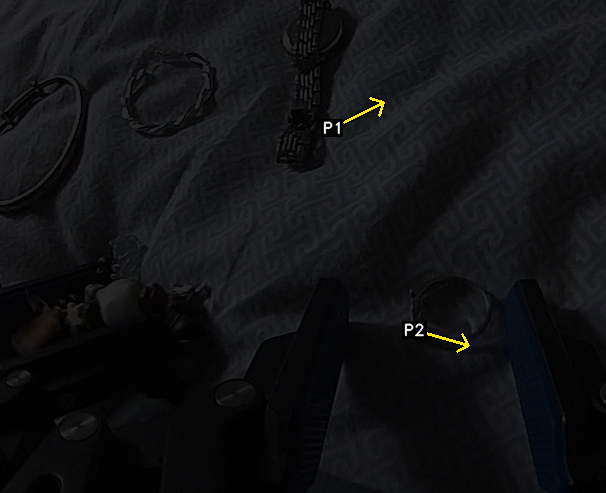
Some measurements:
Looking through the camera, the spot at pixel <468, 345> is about 0.112 meters away.
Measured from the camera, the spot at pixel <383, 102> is 0.153 meters away.
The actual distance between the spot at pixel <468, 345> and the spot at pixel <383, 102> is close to 0.078 meters.
